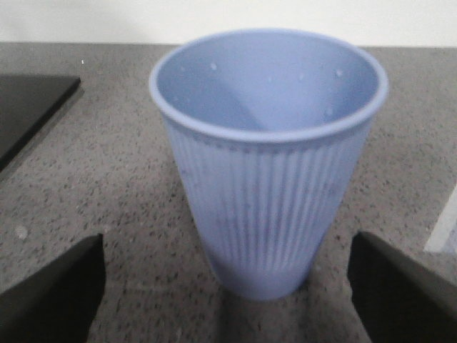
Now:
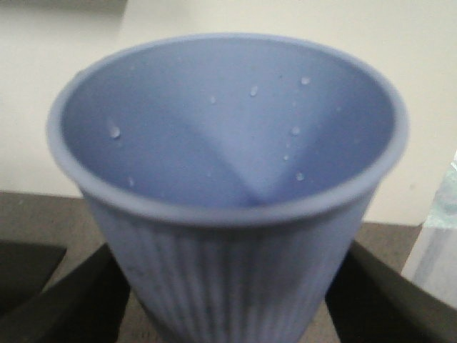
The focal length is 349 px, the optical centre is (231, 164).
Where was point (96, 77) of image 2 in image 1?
moved
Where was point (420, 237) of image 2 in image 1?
out of view
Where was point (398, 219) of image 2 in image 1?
out of view
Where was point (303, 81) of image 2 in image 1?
moved
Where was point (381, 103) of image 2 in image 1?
moved
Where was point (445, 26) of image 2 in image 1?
out of view
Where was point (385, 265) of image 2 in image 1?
on the gripper
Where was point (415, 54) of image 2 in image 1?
out of view
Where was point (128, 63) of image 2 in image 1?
moved
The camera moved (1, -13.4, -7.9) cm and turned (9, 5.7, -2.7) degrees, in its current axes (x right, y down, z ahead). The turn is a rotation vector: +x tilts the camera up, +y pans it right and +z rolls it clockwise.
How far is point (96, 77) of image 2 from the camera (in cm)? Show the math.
In image 1: it moved, so can't triangulate
Estimated depth ≈ 9.7 cm
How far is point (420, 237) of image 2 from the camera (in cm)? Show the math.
In image 1: out of view, so can't triangulate
Estimated depth ≈ 48.6 cm
